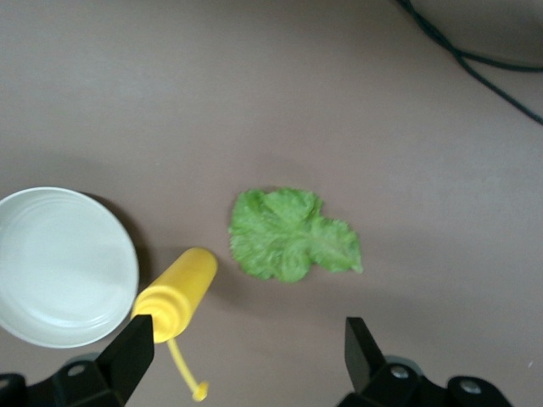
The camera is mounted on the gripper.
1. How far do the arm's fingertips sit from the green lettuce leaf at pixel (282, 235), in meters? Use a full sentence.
Measured from the fingertips, the green lettuce leaf at pixel (282, 235) is 0.227 meters away.
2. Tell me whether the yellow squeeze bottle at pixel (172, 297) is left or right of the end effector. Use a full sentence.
In this image, the yellow squeeze bottle at pixel (172, 297) sits on the gripper's left.
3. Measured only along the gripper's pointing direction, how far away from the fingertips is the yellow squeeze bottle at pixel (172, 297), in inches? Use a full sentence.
To be level with the yellow squeeze bottle at pixel (172, 297), the gripper must still advance 4.2 inches.
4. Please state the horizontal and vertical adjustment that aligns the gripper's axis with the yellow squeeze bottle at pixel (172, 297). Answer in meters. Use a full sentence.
To line the gripper up with the yellow squeeze bottle at pixel (172, 297) in its own frame, it should move 0.072 meters left and 0.029 meters down.
